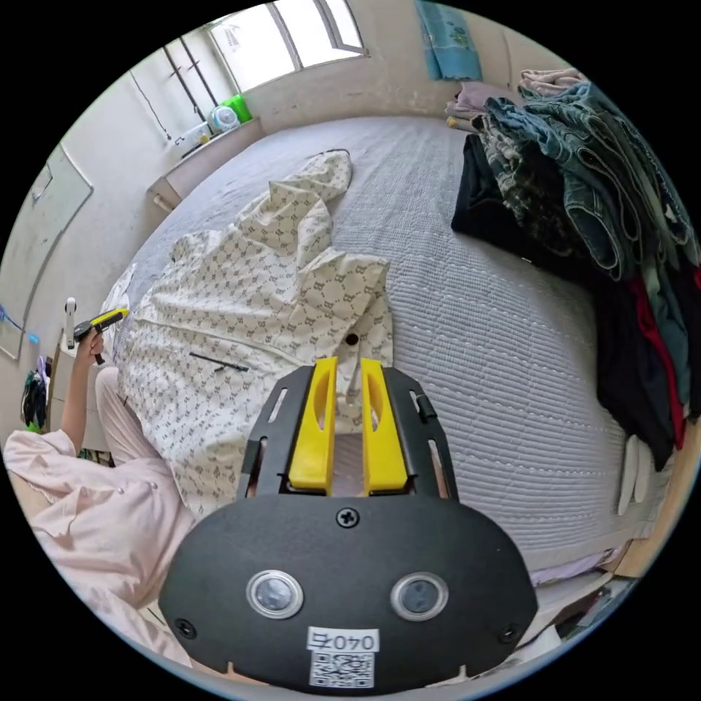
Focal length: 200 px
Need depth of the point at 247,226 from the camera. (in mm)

Approximately 331 mm

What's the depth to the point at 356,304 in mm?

Approximately 251 mm

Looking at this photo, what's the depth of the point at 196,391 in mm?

Approximately 286 mm

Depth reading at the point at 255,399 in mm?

Approximately 251 mm

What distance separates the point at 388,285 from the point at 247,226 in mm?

Approximately 309 mm

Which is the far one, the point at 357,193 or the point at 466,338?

The point at 357,193

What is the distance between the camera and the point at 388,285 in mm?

Approximately 292 mm

